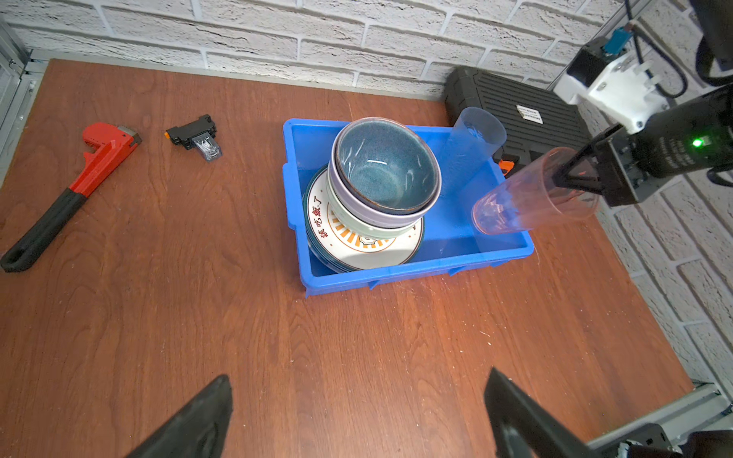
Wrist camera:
[INFO] 3D distance between the bluish tumbler at (x=472, y=146) and the plastic bin at (x=396, y=273): 0.243 metres.
[INFO] more distant of the plastic bin at (x=396, y=273) / the bluish tumbler at (x=472, y=146): The bluish tumbler.
[INFO] distance camera to the lavender bowl at (x=395, y=220): 0.320 metres.
[INFO] camera depth of point (x=443, y=17): 0.553 metres.
[INFO] measured distance the lavender bowl at (x=395, y=220) to point (x=258, y=194): 0.247 metres.
[INFO] farther one between the pale green bowl at (x=344, y=212) and the orange sunburst plate at (x=357, y=245): The orange sunburst plate.
[INFO] depth at the pinkish tumbler at (x=527, y=199): 0.342 metres.
